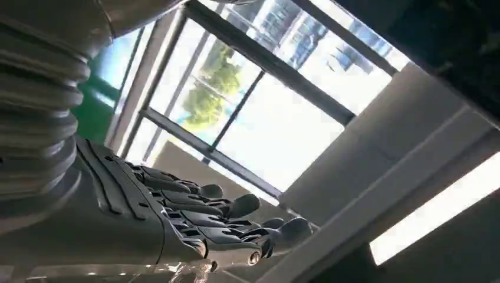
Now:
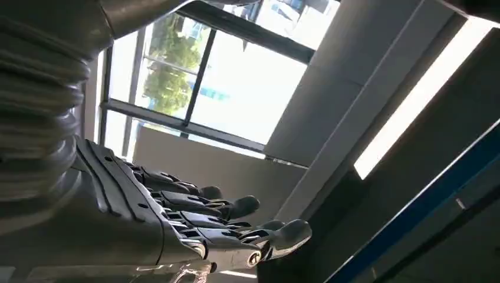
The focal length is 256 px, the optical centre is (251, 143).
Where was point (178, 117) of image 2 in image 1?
[205, 141]
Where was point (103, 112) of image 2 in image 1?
[138, 119]
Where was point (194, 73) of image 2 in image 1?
[233, 103]
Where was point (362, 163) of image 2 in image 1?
[379, 249]
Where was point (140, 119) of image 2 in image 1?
[169, 133]
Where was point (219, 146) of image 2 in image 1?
[236, 181]
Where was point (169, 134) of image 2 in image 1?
[191, 155]
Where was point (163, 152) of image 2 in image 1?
[181, 171]
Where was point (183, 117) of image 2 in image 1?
[210, 143]
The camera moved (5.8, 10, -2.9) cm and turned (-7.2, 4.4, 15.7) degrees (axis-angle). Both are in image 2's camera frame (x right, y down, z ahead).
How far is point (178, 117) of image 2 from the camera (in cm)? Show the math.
Same point in image 1: (205, 141)
Lens distortion: small
Corrected for the turn = (205, 141) rotated by (7.2, -4.4, -15.7) degrees = (181, 124)
Parallax in y = 124 − 117 = 7 px, too small to triangulate
Estimated depth ≈ 349.5 cm
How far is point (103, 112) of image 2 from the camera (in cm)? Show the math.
Same point in image 1: (138, 119)
Lens distortion: small
Corrected for the turn = (138, 119) rotated by (7.2, -4.4, -15.7) degrees = (105, 121)
Parallax in y = 121 − 112 = 9 px, too small to triangulate
Estimated depth ≈ 322.6 cm
